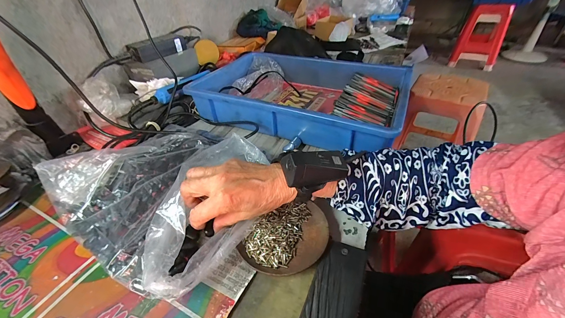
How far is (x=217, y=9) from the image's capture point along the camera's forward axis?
0.84 m

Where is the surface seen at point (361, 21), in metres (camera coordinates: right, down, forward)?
(0.400, -0.691, 1.208)

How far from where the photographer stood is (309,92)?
652 millimetres

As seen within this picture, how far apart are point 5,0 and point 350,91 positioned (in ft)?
2.04

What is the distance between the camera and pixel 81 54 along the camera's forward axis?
1.658 feet

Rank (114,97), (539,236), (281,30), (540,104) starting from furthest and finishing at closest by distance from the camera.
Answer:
(540,104) > (281,30) > (114,97) > (539,236)

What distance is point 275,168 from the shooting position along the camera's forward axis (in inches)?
11.33

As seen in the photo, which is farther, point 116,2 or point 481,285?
point 116,2

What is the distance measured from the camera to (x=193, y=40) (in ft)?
2.27

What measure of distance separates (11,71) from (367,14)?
4.797ft

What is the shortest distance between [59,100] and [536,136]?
8.193 feet

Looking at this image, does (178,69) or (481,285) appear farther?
(178,69)

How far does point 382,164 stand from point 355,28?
1162 mm

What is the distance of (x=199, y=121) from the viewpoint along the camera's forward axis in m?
0.55

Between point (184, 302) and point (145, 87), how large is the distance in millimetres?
500

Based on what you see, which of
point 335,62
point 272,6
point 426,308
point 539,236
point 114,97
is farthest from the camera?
point 272,6

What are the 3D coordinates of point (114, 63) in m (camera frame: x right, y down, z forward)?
(-0.396, -0.224, 0.564)

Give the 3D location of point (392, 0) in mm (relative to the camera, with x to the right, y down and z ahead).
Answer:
(660, -948, 1432)

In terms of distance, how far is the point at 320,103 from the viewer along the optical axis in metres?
0.60

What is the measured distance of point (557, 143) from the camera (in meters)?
0.20

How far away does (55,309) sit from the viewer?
0.835 ft

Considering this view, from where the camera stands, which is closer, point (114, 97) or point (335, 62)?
point (114, 97)

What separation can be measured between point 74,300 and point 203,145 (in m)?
0.25
